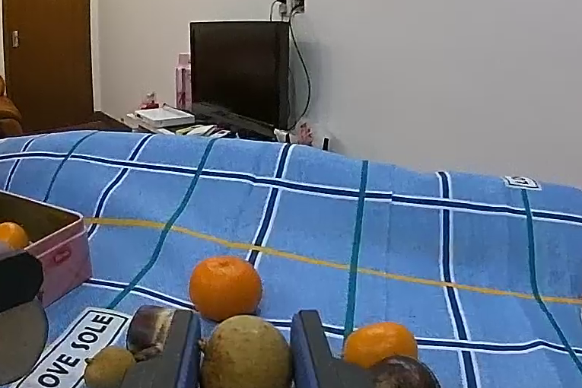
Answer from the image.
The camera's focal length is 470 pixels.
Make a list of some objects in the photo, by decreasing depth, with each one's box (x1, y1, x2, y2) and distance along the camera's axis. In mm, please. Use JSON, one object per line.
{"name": "black television", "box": [190, 21, 291, 129], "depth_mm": 2023}
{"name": "dark brown chestnut", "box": [126, 305, 174, 362], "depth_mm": 236}

